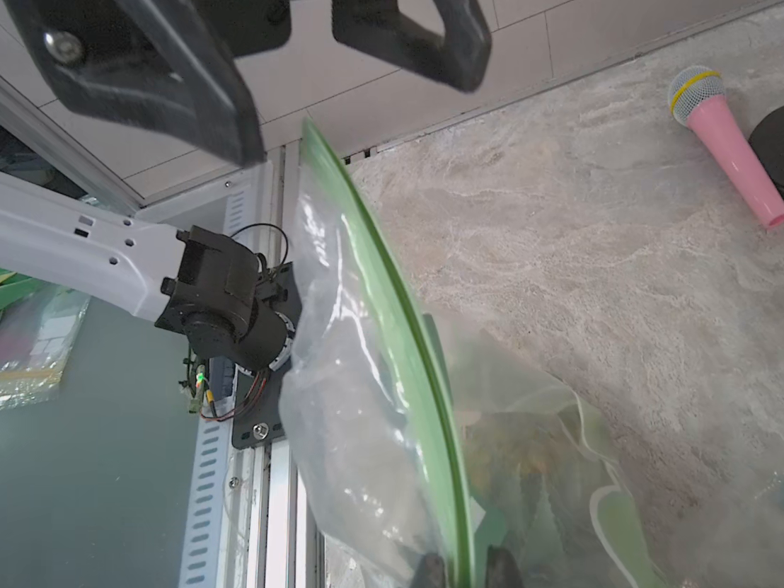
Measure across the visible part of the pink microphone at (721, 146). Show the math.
Physical size ≈ 16.4 cm
Opposite edges: (684, 71), (760, 222)
Apparent size = √((760 - 684)² + (222 - 71)²) = 169 px
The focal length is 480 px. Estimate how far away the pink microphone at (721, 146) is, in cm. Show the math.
Depth = focal length · physical size / apparent size = 480 · 16.4 / 169 = 46.6 cm
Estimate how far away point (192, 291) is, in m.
0.40
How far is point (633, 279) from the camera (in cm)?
45.1
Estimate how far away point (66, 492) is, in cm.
52.7
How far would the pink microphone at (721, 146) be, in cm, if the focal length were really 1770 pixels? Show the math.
Depth = focal length · physical size / apparent size = 1770 · 16.4 / 169 = 171.8 cm
